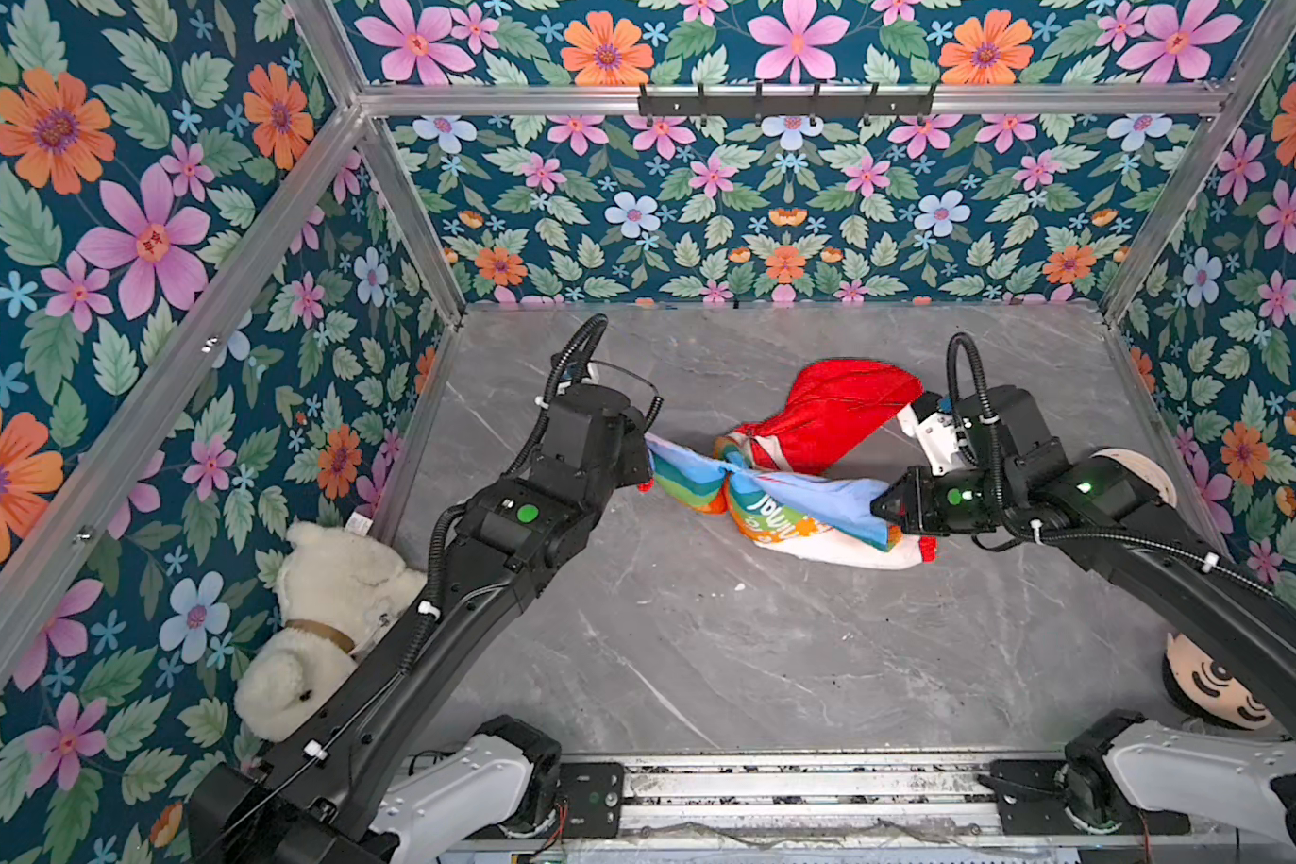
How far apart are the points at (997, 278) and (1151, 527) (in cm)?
77.3
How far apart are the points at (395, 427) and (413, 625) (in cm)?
72.7
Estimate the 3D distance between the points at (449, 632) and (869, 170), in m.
0.859
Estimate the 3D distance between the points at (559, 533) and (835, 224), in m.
0.761
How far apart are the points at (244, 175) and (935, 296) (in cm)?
102.4
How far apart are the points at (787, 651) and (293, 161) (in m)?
0.861
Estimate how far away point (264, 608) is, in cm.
81.6
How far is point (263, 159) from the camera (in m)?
0.805
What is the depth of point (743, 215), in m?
1.115
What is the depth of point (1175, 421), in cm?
110.9
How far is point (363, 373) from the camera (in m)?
1.012
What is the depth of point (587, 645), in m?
0.866
